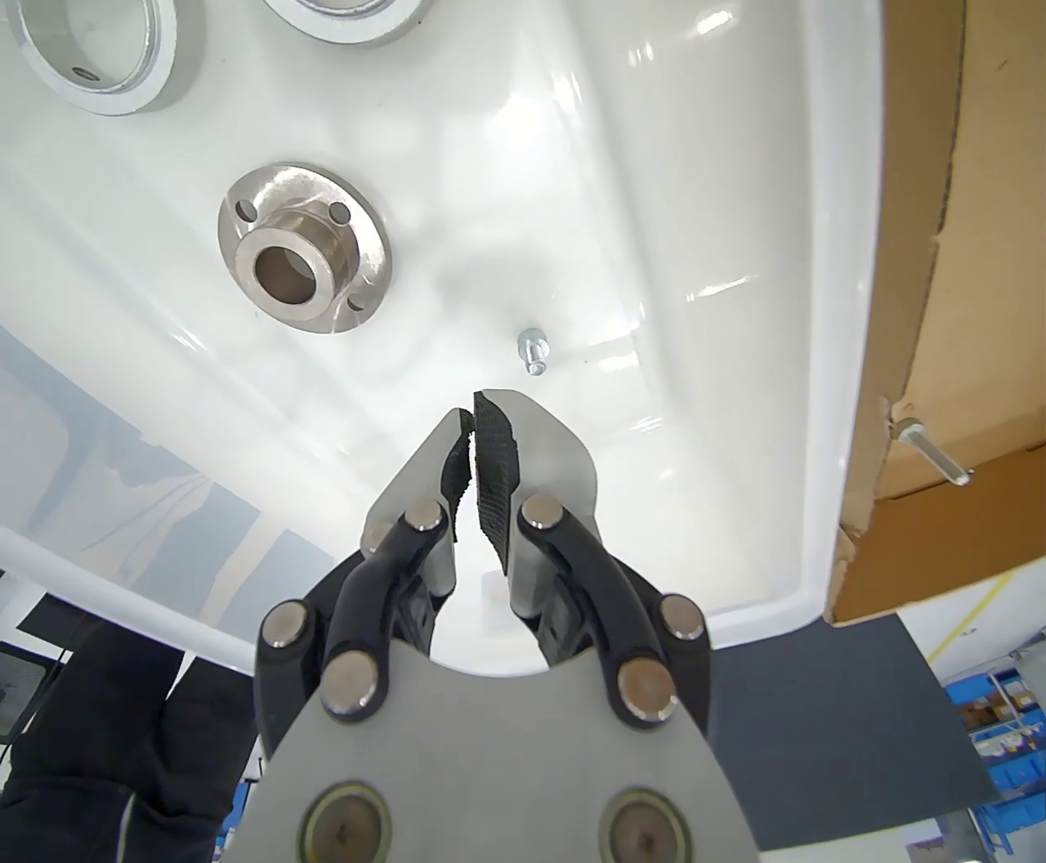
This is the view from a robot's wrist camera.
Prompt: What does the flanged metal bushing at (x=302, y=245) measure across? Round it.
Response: 5 centimetres.

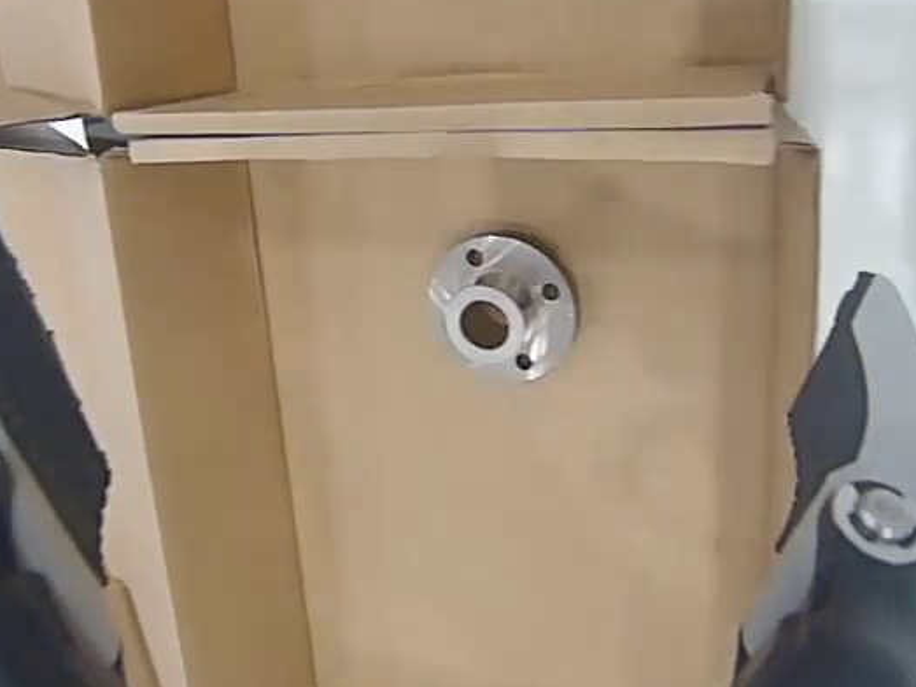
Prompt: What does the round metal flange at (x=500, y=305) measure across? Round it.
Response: 5 centimetres.

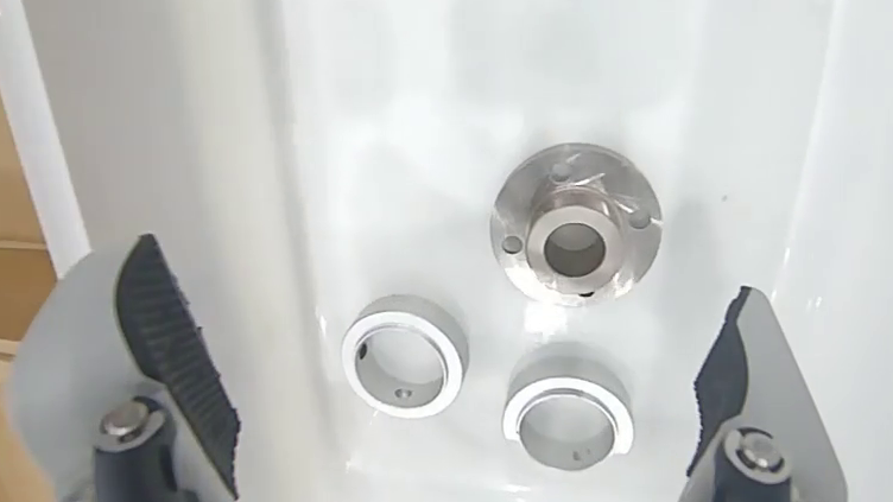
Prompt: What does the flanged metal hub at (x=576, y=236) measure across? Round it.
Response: 6 centimetres.

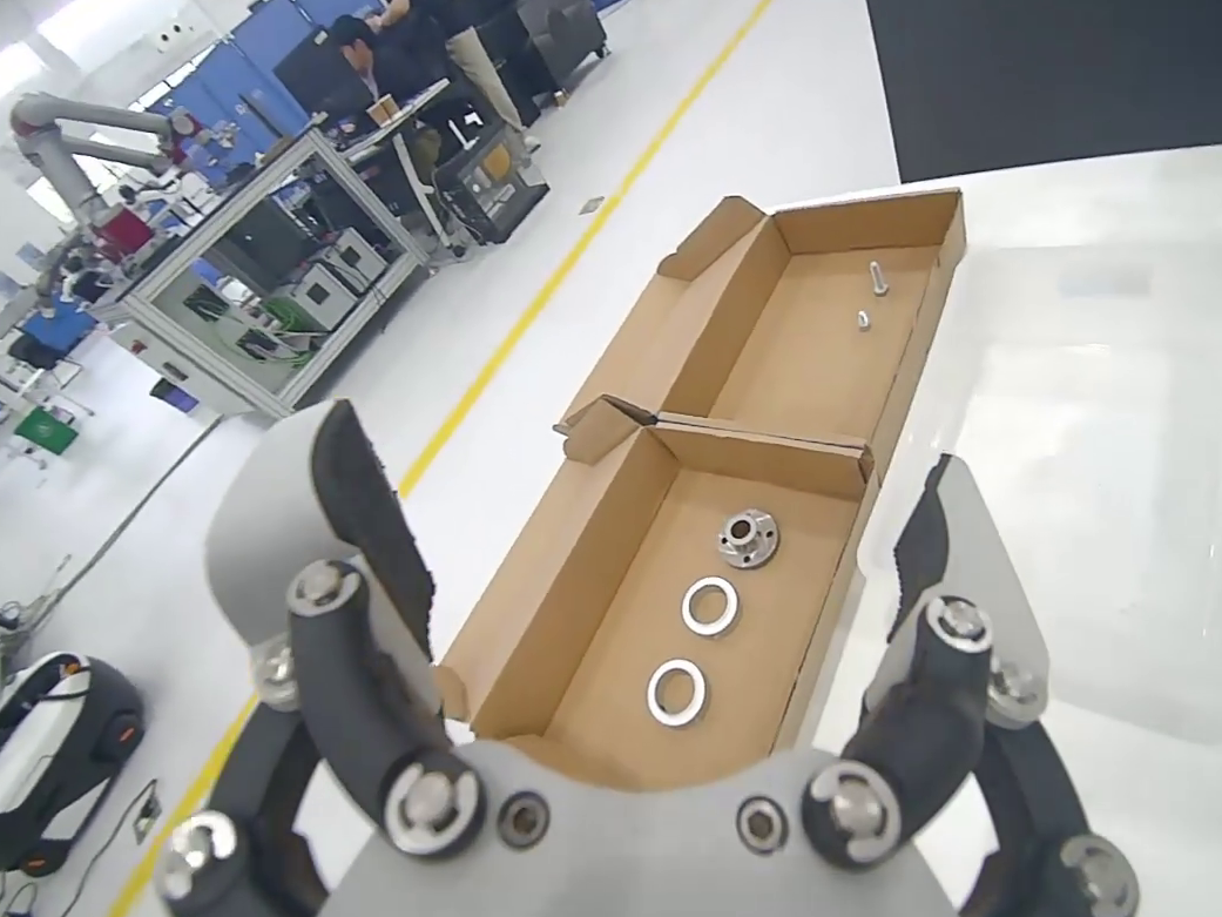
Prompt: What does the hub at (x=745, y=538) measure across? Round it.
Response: 5 centimetres.

